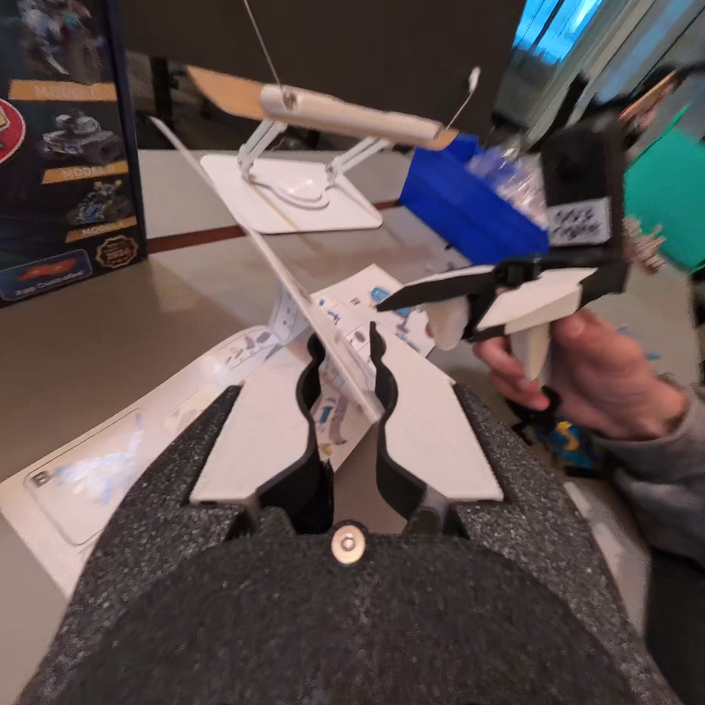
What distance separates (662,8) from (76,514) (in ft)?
24.371

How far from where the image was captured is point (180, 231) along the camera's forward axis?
0.992 feet

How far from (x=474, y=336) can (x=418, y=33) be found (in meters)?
0.334

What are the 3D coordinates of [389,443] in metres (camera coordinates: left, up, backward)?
(-0.009, -0.023, -0.075)

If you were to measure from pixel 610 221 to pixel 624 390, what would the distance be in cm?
11.8

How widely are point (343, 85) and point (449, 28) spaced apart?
0.477 feet

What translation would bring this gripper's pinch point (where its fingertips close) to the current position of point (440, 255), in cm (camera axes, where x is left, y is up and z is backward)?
(-14.0, 14.0, -31.7)

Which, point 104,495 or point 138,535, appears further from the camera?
point 104,495

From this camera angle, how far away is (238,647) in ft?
0.133

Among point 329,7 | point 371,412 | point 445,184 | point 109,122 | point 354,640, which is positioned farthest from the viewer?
point 445,184

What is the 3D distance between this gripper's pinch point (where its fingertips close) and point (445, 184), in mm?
416

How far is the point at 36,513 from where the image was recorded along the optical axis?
14.9 cm

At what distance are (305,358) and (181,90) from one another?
9.491 feet

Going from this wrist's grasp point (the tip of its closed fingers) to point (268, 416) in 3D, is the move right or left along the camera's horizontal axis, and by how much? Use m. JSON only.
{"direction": "left", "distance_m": 0.023}

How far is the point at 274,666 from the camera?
39 millimetres

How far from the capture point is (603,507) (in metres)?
0.284

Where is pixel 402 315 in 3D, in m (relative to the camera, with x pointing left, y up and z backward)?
(-0.058, 0.042, -0.342)

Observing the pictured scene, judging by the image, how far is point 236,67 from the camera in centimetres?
21.8

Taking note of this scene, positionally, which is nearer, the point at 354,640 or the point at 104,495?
the point at 354,640

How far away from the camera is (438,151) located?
17.31 inches

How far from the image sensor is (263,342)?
236 mm

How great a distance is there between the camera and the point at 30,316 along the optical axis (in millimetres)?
204

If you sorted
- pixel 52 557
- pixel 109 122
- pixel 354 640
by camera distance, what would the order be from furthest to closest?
pixel 109 122 → pixel 52 557 → pixel 354 640

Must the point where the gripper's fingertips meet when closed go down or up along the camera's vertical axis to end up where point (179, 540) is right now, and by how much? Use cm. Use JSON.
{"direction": "down", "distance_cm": 5.0}

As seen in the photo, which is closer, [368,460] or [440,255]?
[368,460]

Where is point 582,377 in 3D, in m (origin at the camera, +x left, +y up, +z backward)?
(-0.172, -0.019, -0.220)

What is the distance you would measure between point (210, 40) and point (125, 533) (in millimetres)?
293
